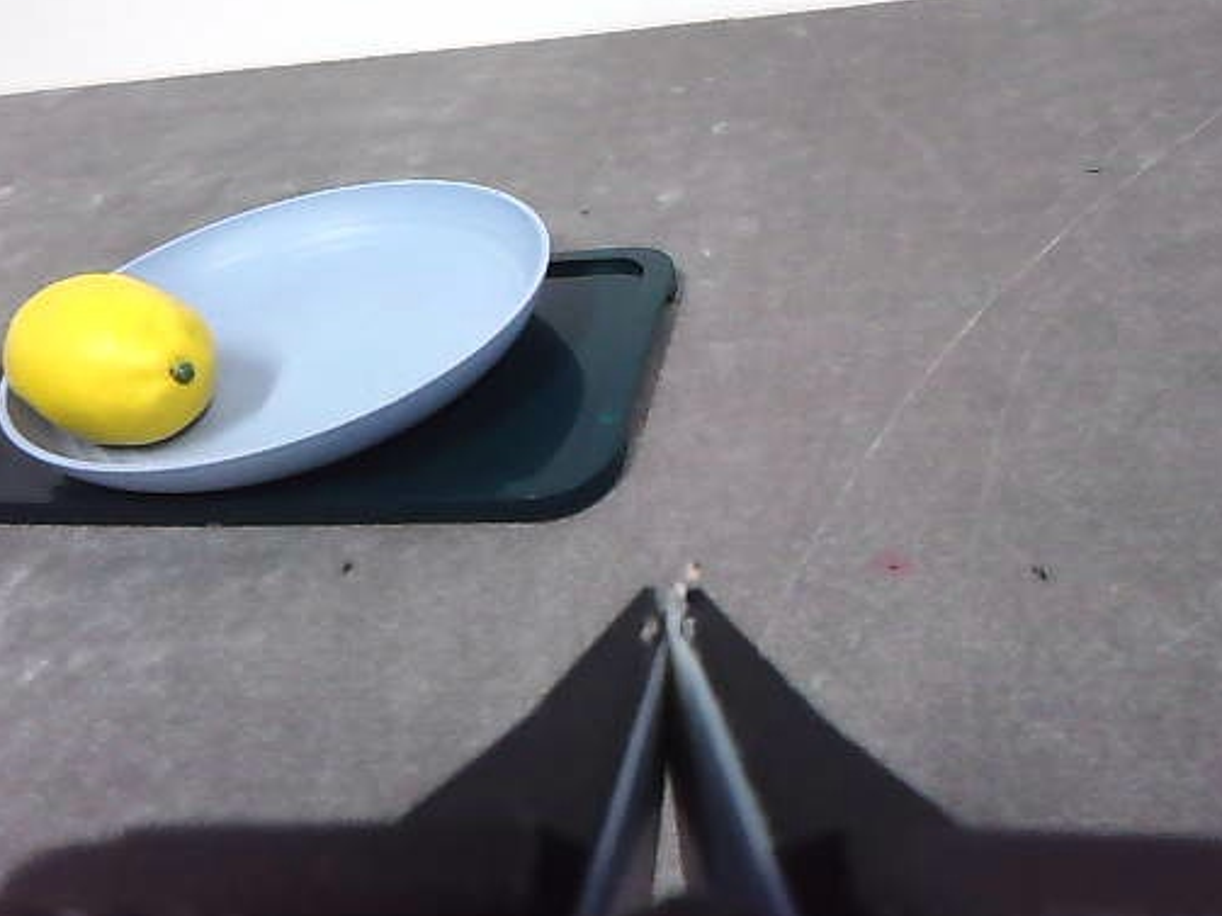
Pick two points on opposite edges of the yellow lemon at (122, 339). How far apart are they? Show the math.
Physical size ≈ 5.5 cm
Edge pixels: (74, 436), (149, 286)
Size in pixels = √((149 − 74)² + (436 − 286)²) = 168 px
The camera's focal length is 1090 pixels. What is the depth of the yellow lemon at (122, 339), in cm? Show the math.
Distance = focal length × physical size ÷ size in pixels = 1090 × 5.5 ÷ 168 = 35.7 cm
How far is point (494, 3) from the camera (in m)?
0.757
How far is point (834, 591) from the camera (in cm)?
29.2
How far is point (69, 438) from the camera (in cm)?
37.5
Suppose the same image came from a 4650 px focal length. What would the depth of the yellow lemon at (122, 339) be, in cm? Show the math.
Distance = focal length × physical size ÷ size in pixels = 4650 × 5.5 ÷ 168 = 152.2 cm
